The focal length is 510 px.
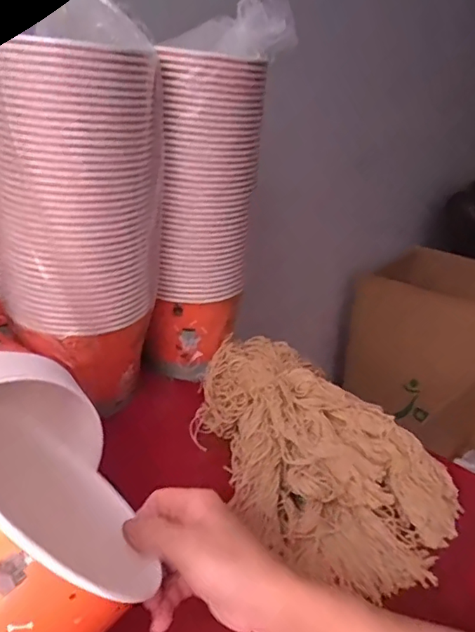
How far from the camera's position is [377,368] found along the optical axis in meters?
1.663

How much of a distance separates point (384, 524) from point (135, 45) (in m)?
0.563

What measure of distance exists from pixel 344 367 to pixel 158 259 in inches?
48.23

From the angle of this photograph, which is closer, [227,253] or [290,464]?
[290,464]

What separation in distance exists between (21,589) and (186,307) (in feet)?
1.593

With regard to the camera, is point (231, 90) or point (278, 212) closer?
point (231, 90)

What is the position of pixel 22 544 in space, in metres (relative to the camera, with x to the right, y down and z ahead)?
(-0.102, 0.109, 0.249)

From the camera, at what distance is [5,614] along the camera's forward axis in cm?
25.4

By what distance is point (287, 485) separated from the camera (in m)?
0.516

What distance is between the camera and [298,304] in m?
1.832

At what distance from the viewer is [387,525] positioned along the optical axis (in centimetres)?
51.2

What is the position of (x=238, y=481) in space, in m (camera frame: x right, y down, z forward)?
(0.001, 0.171, 0.535)

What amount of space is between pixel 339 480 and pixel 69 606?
0.329m

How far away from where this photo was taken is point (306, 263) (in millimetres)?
1705

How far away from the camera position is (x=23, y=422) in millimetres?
391

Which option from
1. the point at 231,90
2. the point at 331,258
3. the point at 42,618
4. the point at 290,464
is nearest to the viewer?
the point at 42,618

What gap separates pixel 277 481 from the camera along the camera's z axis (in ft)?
1.697

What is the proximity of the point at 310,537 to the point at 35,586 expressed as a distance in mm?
294

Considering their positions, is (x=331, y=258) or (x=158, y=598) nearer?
(x=158, y=598)

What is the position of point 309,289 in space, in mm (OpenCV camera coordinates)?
(248, -94, 1753)

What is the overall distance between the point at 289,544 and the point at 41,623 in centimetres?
27.3

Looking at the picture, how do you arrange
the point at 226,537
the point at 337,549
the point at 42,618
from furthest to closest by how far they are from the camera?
1. the point at 337,549
2. the point at 226,537
3. the point at 42,618

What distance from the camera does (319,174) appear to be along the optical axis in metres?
1.390
